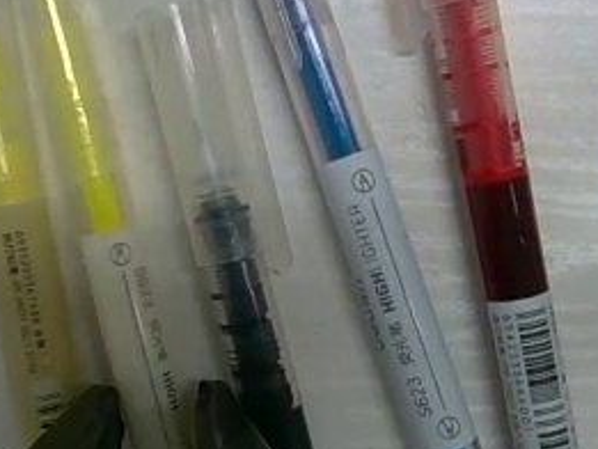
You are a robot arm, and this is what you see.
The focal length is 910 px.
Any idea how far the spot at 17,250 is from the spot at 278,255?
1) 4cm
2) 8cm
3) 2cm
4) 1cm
1
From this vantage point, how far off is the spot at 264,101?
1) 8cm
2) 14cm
2
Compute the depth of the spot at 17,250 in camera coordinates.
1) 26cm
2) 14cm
2
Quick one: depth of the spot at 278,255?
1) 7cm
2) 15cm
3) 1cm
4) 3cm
2
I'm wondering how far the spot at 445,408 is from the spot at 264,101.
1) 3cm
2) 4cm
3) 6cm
3
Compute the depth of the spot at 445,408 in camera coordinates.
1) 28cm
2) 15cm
2
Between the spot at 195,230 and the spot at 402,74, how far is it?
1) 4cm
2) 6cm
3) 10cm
1
